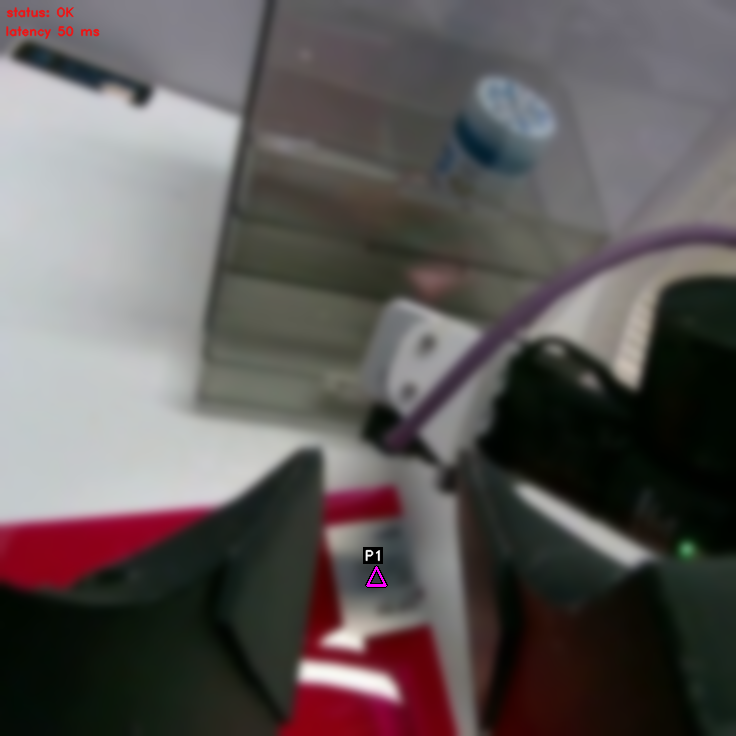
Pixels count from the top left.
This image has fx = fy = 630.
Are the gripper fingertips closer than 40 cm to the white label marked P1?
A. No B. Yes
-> B. Yes
